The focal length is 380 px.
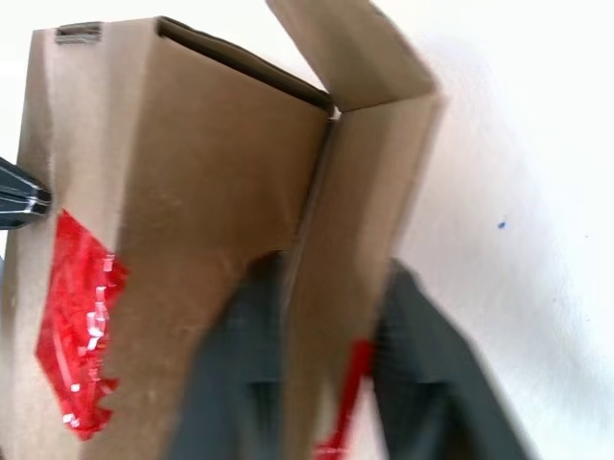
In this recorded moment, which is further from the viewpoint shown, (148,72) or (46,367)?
(46,367)

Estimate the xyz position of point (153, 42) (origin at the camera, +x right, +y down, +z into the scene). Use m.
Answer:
(-0.026, -0.033, 0.067)

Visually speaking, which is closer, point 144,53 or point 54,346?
point 144,53

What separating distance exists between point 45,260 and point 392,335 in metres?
0.10

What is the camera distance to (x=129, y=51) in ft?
0.23

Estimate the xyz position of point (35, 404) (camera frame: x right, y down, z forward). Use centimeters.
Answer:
(-7.5, 5.0, 10.5)

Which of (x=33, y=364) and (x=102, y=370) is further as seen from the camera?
(x=33, y=364)

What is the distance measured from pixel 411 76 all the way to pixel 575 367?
0.08 metres

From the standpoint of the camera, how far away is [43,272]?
4.14 inches

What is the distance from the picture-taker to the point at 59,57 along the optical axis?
107 mm

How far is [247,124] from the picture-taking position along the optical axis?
0.08m

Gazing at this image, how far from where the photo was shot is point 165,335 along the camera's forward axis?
0.09 meters

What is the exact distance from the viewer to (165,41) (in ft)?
0.22

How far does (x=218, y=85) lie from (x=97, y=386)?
68mm

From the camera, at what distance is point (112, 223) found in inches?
2.94

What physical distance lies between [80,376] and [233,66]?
76mm

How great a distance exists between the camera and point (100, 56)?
0.272 feet

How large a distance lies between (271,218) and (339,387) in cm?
4.4

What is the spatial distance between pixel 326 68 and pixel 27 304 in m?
0.11

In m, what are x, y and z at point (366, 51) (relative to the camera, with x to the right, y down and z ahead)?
(0.012, -0.034, 0.072)

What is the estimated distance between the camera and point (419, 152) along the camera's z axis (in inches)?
2.44
